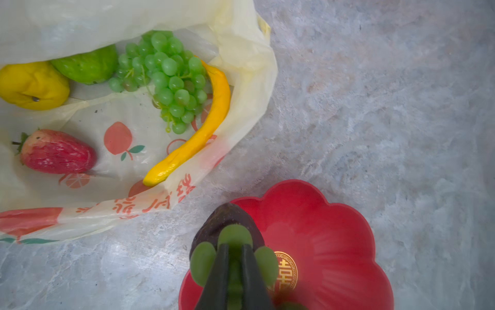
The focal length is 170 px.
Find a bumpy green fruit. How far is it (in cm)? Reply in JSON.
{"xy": [86, 65], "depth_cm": 21.5}
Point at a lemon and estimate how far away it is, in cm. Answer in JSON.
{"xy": [31, 85], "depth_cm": 19.9}
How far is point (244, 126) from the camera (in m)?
0.183
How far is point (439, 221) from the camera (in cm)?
28.4
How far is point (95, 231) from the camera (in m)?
0.199
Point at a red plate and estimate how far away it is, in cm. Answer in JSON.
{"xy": [335, 241], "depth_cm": 24.5}
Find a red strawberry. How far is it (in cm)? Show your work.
Location: (56, 151)
Edge pixels: (55, 173), (62, 132)
Size in pixels = sqrt((62 - 55)**2 + (173 - 132)**2) = 42 px
True size ~ 4.9 cm
Distance = focal length * true size / size in pixels = 170 * 4.9 / 42 = 19.8 cm
